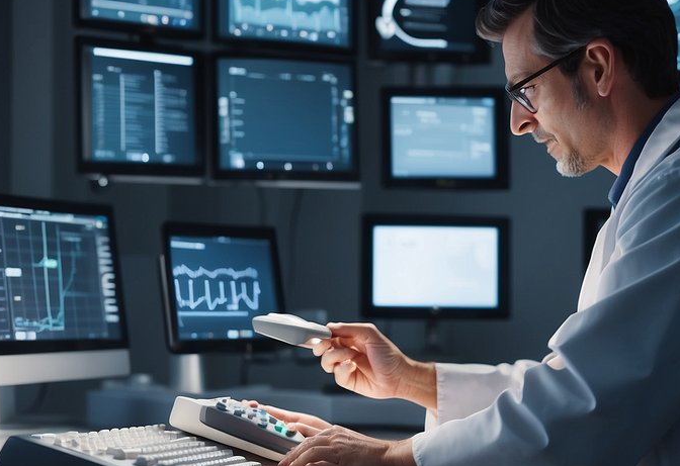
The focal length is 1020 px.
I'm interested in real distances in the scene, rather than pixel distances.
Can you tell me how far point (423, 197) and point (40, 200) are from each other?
1.62 metres

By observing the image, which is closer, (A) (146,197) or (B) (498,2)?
(B) (498,2)

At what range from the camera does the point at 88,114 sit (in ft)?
7.54

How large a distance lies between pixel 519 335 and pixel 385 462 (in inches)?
79.9

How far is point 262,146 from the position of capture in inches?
98.9

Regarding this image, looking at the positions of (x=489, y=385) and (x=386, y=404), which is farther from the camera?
(x=386, y=404)

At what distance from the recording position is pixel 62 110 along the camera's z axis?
98.8 inches

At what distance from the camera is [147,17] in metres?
2.41

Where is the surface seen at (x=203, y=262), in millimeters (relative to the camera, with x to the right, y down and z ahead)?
(-309, 67, 2304)

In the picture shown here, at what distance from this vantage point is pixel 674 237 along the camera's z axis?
1.18m

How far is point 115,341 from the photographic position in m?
2.10

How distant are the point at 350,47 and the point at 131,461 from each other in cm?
169

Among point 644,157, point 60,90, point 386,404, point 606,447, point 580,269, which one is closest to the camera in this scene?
point 606,447

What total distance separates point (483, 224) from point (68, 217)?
121cm

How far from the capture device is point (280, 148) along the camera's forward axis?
8.30ft

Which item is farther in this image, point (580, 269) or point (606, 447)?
point (580, 269)

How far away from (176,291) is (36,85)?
0.67 m

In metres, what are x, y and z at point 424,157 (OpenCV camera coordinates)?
(0.23, -0.21, 2.80)

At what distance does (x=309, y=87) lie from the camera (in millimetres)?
2575

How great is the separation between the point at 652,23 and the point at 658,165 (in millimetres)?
267

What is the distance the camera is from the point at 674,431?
1.21 metres

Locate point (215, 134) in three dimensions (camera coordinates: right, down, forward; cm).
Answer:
(-30, -24, 247)

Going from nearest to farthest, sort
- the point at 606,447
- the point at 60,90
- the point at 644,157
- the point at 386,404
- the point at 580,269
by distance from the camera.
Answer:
the point at 606,447
the point at 644,157
the point at 386,404
the point at 60,90
the point at 580,269
